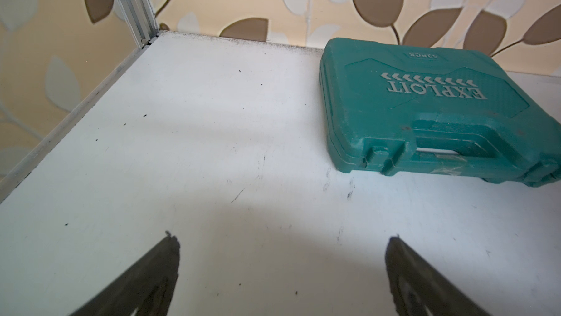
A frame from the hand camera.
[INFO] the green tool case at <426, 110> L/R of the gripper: right
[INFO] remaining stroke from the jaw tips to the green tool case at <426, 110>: 5.6 in
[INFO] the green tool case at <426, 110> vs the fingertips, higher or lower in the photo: higher
